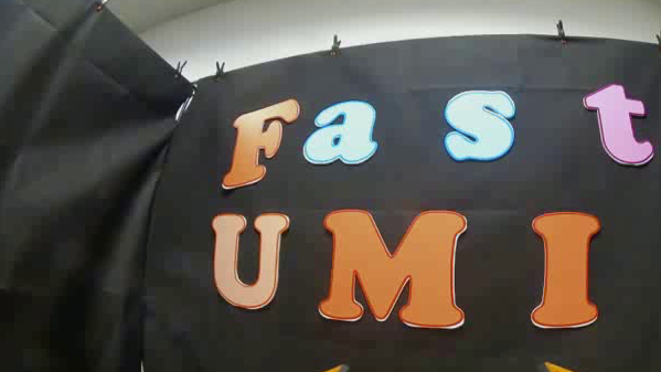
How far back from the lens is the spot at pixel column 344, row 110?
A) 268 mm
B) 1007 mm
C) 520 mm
B

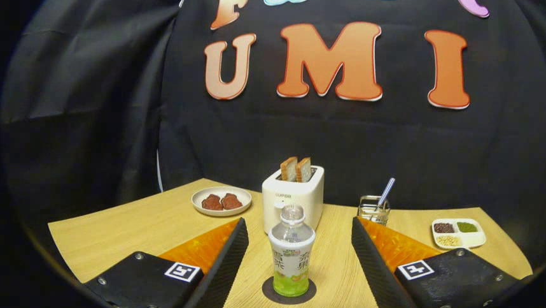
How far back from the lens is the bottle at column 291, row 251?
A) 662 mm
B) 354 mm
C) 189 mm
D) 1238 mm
C

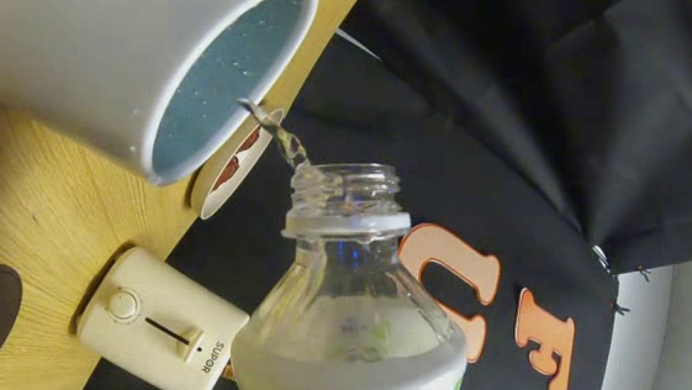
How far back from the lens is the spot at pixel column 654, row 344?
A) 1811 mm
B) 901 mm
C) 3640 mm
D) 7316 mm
A

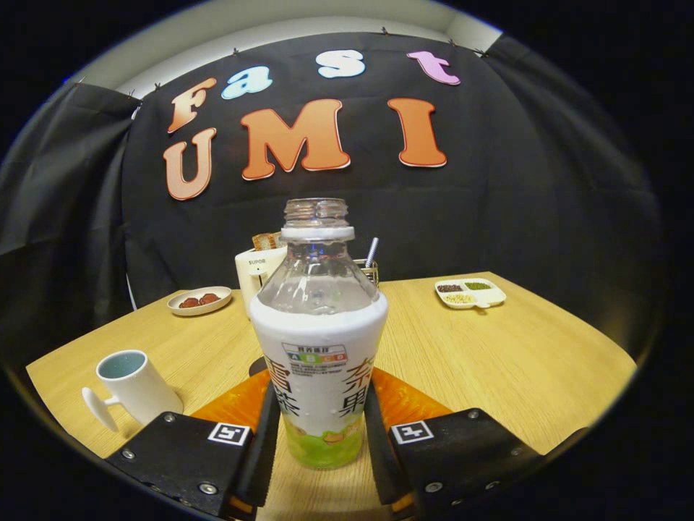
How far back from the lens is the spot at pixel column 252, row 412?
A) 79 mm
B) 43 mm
A

